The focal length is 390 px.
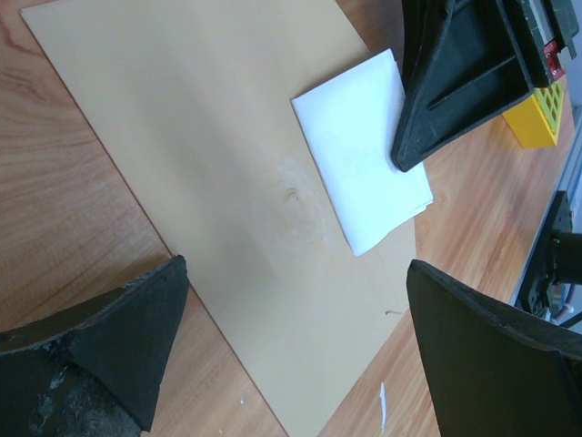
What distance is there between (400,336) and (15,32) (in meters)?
0.25

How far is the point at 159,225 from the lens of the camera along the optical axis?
0.489 feet

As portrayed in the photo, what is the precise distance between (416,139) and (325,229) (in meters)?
0.07

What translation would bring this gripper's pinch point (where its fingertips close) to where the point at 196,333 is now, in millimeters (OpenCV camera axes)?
(-40, 28, 11)

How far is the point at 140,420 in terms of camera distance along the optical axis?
10.9 centimetres

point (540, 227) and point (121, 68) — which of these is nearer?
point (121, 68)

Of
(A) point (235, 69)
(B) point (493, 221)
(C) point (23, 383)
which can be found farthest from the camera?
(B) point (493, 221)

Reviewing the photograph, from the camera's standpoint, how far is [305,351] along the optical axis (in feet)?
0.66

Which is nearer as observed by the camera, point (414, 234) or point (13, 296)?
point (13, 296)

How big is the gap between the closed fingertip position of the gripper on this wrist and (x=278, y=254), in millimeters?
40

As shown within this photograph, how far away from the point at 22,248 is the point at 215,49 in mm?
104

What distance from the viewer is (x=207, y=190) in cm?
16.2

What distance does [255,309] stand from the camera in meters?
0.18

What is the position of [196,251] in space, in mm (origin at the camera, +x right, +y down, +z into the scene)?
(-38, 13, 159)

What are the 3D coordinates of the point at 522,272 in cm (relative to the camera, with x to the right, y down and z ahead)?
(25.6, 6.0, 42.7)

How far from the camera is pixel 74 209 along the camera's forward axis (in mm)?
130

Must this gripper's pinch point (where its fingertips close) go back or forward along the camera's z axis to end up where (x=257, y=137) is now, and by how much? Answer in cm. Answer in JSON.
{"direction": "forward", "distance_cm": 2.9}

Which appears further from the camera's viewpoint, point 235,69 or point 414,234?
point 414,234

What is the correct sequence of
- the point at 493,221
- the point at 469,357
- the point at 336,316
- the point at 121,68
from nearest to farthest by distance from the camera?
the point at 469,357
the point at 121,68
the point at 336,316
the point at 493,221

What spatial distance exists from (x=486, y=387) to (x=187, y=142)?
0.423ft

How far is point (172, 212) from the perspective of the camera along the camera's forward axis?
15.2 cm

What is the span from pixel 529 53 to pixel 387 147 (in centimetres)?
8.3

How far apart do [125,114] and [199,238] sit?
0.176 feet

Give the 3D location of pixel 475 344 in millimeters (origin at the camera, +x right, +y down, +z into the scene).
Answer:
(44, 30, 93)

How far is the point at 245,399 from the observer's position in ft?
0.58

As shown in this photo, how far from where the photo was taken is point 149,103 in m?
0.15

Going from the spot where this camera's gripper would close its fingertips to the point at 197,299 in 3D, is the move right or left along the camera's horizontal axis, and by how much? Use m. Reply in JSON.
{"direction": "left", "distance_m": 0.040}
